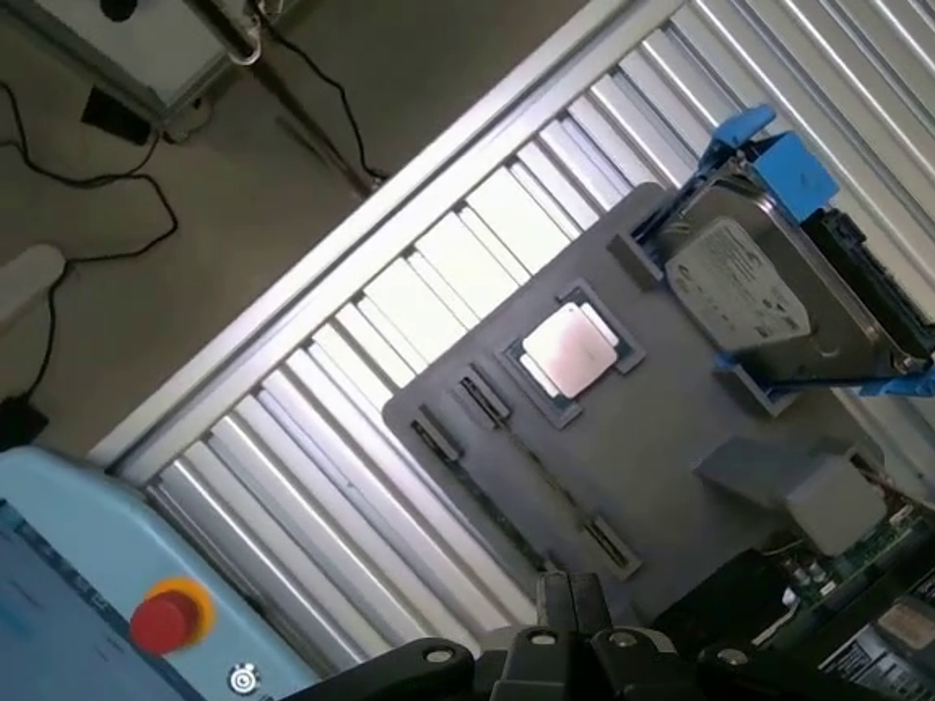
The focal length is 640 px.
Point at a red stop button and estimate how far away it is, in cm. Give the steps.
Pixel: (165, 622)
Endpoints: (155, 596), (175, 649)
Span in pixels = sqrt((175 - 155)^2 + (649 - 596)^2) = 57 px
True span ≈ 2.8 cm
Depth = focal length * true span / span in pixels = 640 * 2.8 / 57 = 31.4 cm
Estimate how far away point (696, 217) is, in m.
0.267
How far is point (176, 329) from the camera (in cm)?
121.0
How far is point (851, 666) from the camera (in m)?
0.360
